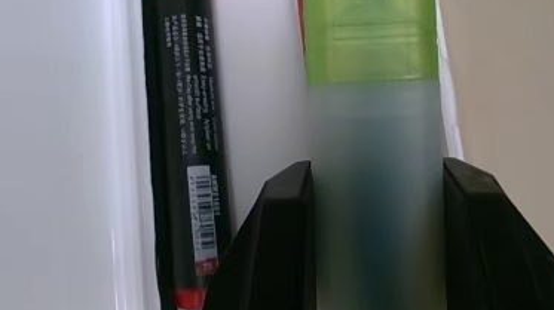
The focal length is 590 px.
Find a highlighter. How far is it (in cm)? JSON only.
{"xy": [370, 113], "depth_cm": 10.5}
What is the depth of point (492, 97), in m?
0.17
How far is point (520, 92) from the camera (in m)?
0.16
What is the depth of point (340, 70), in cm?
10.5
